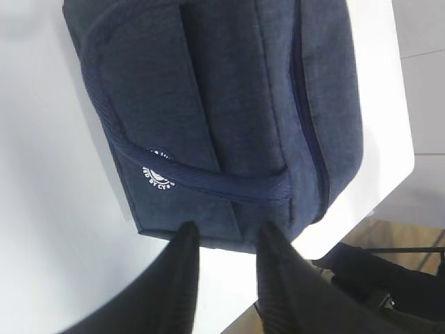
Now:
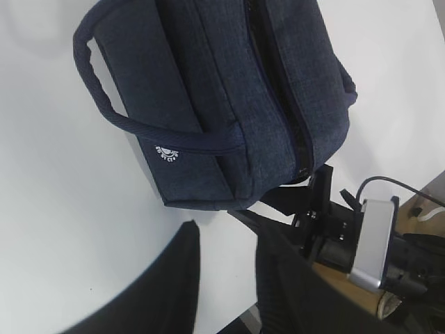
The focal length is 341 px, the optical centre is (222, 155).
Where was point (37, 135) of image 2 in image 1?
out of view
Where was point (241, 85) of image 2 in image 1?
[286, 123]
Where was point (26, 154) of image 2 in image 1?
out of view
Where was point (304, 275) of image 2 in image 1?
on the gripper
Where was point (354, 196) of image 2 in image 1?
hidden
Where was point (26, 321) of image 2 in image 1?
out of view
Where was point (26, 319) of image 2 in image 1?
out of view
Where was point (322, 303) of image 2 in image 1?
on the gripper
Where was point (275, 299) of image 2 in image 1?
on the gripper
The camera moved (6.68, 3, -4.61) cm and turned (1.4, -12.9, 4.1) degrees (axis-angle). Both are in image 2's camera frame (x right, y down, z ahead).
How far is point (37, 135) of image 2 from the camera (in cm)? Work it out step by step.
Same point in image 1: out of view, so can't triangulate
Depth ≈ 33.2 cm
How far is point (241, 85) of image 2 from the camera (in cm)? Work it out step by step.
Same point in image 1: (286, 123)
Lens distortion: small
With the camera's turn undone = (286, 123) rotated by (-1.4, 12.9, -4.1) degrees = (368, 122)
Parallax in x = 368 - 241 = 127 px
Pixels from centre = 368 - 222 = 146 px
Depth = (focal length × move right - pixels from centre × move ahead) / parallax = (341 × 6.68 - 146 × (-4.61)) / 127 = (2277.88 - (-673.06)) / 127 = 2950.94 / 127 = 23.2 cm
